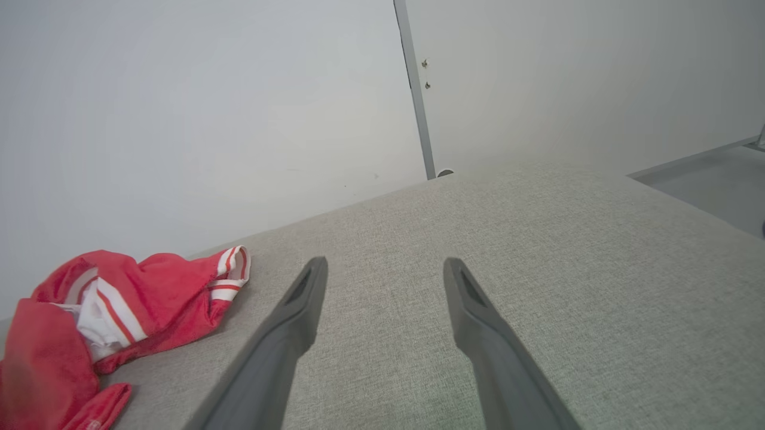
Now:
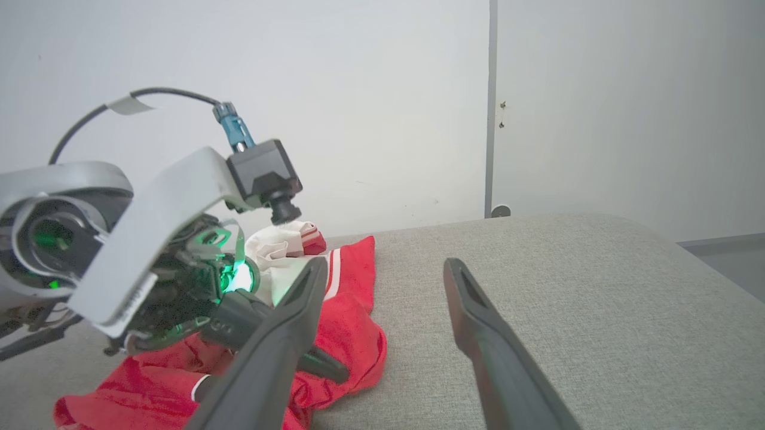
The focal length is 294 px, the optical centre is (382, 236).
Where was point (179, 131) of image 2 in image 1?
[72, 147]
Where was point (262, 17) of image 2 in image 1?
[136, 1]
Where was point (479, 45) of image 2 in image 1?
[384, 1]
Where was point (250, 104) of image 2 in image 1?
[145, 102]
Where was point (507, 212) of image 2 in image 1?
[450, 173]
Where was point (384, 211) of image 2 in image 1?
[324, 196]
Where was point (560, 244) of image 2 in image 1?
[493, 190]
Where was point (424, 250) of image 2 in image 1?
[355, 224]
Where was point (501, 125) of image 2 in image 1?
[427, 86]
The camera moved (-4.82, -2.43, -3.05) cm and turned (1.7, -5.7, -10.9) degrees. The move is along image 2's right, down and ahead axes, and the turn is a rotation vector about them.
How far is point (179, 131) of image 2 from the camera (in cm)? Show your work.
Same point in image 1: (72, 147)
Lens distortion: too large to triangulate
Estimated depth ≈ 55.4 cm
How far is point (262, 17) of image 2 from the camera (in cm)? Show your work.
Same point in image 1: (136, 1)
Lens distortion: too large to triangulate
Estimated depth ≈ 48.3 cm
